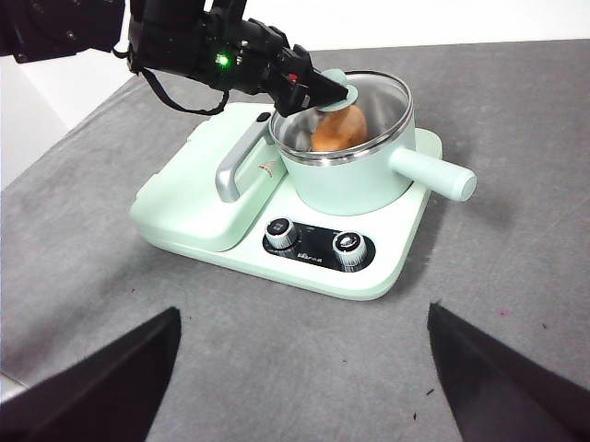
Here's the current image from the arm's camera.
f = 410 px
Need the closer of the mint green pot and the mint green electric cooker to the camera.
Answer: The mint green pot is in front.
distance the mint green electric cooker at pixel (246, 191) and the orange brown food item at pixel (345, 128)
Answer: About 0.141 m apart.
